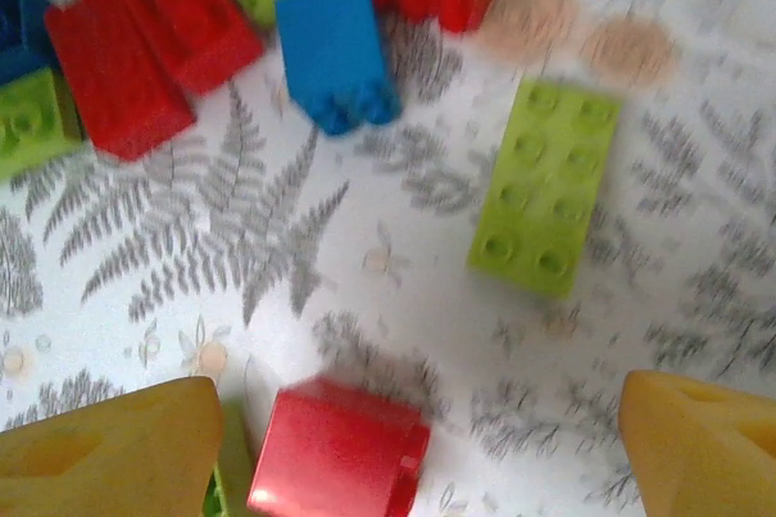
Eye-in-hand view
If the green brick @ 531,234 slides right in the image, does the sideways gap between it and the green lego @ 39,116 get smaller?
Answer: No.
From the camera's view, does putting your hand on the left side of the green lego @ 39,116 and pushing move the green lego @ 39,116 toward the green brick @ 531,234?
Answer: Yes.
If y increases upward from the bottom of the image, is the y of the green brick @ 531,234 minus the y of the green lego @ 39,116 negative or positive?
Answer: Negative.
